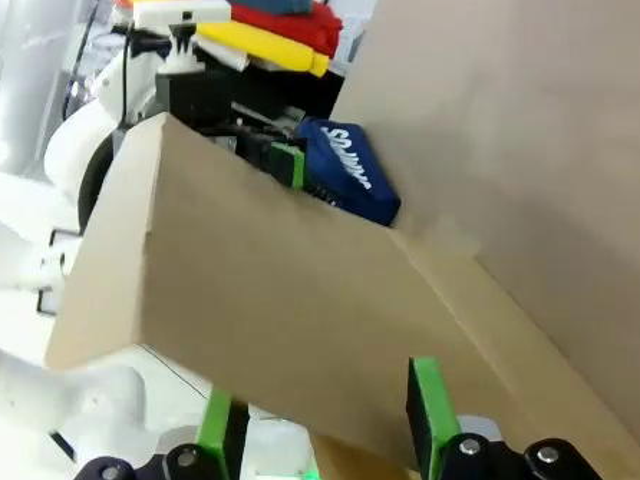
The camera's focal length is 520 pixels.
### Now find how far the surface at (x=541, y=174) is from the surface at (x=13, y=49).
around 4557 millimeters

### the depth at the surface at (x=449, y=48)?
around 522 millimeters

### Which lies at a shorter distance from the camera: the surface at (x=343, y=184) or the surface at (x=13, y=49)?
the surface at (x=343, y=184)

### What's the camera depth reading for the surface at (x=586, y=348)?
around 285 millimeters

